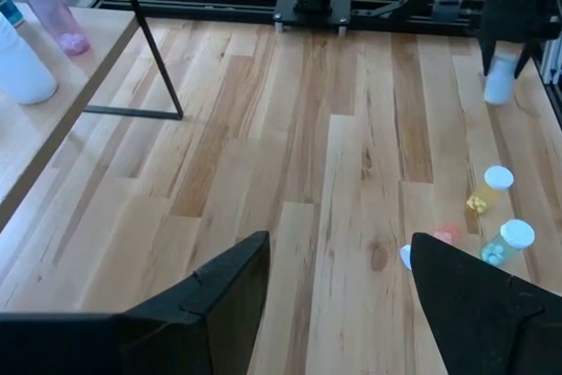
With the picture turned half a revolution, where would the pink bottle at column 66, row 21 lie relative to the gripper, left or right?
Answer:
right
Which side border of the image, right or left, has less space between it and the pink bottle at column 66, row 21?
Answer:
left
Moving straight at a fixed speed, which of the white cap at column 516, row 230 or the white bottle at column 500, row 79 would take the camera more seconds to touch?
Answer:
the white bottle
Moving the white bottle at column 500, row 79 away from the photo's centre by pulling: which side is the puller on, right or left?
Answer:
right
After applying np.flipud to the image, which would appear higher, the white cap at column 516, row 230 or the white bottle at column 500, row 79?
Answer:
the white cap
